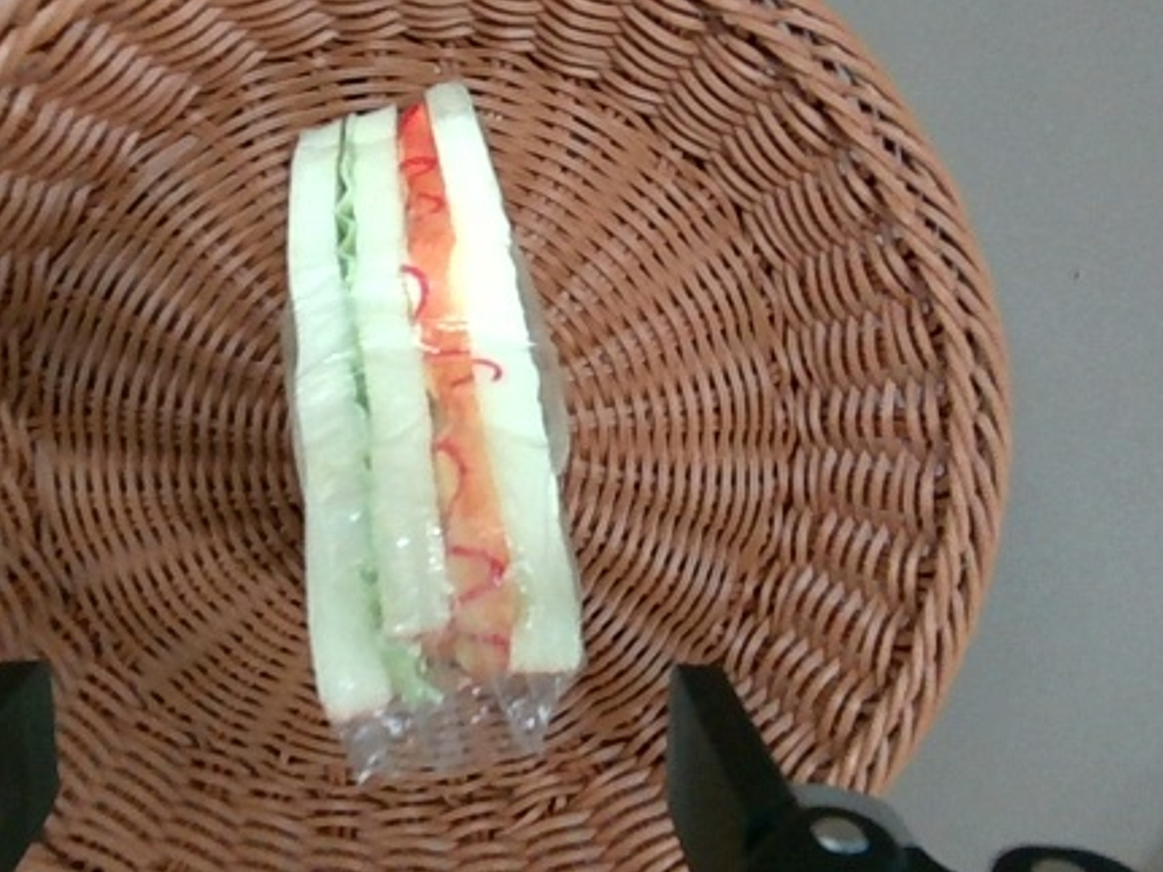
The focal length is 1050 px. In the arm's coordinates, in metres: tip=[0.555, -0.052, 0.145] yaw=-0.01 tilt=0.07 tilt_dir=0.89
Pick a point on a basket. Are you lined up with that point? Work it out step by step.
Basket: pixel (63, 357)
Spot straight below the gripper: (371, 640)
Gap right in the image ≈ -0.085 m
Gap up in the image ≈ 0.037 m
Image right, in the arm's axes = (cos(yaw), sin(yaw)) = (cos(-0.01), sin(-0.01)) = (1.000, -0.010)
Image up, in the arm's axes = (-sin(yaw), cos(yaw)) = (0.010, 1.000)
Move = gap right · image right + gap up · image up = -0.085 · (1.000, -0.010) + 0.037 · (0.010, 1.000) = (-0.085, 0.038) m
Target = tip + move = (0.555, -0.052) + (-0.085, 0.038) = (0.470, -0.014) m
Length of the move = √((-0.085)² + 0.038²) = 0.093 m
Lined up (within 0.02 m)? 0.093 ≥ 0.02, so no
